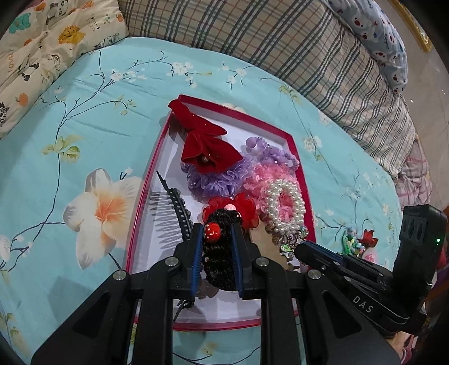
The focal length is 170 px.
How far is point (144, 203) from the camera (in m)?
0.159
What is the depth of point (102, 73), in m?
0.226
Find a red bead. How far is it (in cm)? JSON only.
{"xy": [212, 229], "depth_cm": 11.6}
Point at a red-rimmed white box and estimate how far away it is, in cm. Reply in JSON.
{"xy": [291, 146], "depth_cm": 28.4}
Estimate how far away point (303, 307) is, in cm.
5.6
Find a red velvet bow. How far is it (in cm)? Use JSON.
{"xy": [204, 146], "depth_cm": 17.6}
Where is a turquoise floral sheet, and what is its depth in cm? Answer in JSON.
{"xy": [84, 126], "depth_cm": 18.1}
